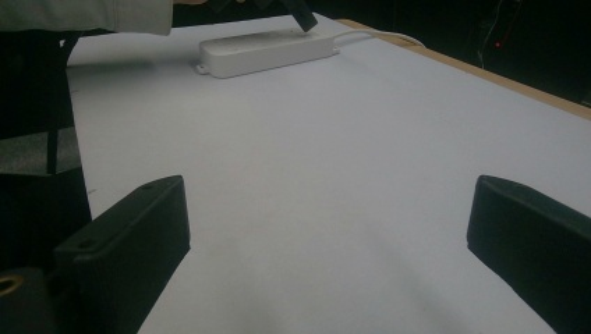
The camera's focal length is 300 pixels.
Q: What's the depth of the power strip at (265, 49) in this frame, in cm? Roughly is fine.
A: ~42 centimeters
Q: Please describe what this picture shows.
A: The picture shows a white tabletop seen between two dark gripper fingers, with a white elongated device and its cable near the far edge.
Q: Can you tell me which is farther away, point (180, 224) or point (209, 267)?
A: point (209, 267)
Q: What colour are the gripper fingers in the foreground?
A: The gripper fingers are black.
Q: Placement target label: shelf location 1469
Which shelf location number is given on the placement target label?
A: The shelf location number given is 1469.
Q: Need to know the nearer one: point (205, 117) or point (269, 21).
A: point (205, 117)
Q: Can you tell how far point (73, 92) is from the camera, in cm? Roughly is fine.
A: ~35 centimeters
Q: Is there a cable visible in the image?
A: Yes, there is.
